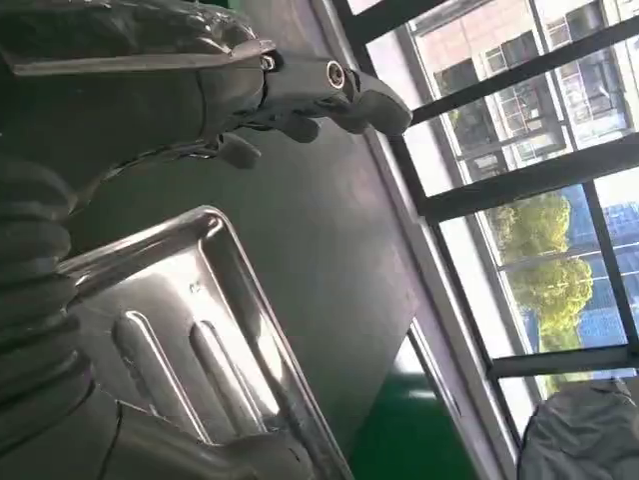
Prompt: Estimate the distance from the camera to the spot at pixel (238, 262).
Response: approximately 11.5 in

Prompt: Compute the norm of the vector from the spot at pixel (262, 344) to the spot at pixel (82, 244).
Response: approximately 5.0 in

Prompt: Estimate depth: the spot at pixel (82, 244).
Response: approximately 9.0 in

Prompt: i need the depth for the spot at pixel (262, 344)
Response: approximately 11.7 in

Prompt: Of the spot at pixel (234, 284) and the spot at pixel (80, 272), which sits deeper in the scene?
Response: the spot at pixel (234, 284)

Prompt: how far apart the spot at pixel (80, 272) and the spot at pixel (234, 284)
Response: approximately 3.9 in

